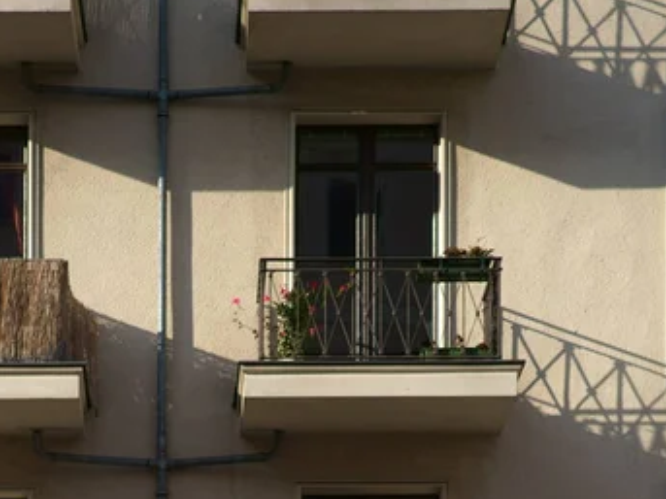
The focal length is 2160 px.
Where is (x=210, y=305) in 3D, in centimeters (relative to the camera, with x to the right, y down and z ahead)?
(-104, 48, 1845)

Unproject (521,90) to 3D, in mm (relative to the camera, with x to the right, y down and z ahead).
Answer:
(1636, -1384, 18849)

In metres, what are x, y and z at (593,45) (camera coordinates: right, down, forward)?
(2.27, -1.78, 18.91)

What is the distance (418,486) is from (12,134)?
467 cm

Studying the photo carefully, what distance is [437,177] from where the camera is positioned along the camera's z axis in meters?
18.9

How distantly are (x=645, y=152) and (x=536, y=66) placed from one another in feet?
3.92

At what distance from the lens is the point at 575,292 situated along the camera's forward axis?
18.6 metres

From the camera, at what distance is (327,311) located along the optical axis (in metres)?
18.2

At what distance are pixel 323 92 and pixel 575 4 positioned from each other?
2.34m

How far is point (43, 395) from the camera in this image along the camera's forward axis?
17.1 metres

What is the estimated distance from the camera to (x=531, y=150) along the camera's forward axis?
61.6ft

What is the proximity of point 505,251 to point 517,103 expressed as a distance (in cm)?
131

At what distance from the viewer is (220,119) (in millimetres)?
18696

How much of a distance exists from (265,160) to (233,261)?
918 mm

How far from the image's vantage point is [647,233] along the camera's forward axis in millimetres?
18657

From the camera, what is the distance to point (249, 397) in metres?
17.3

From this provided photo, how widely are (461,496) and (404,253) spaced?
215 centimetres

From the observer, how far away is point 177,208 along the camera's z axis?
18.5 meters
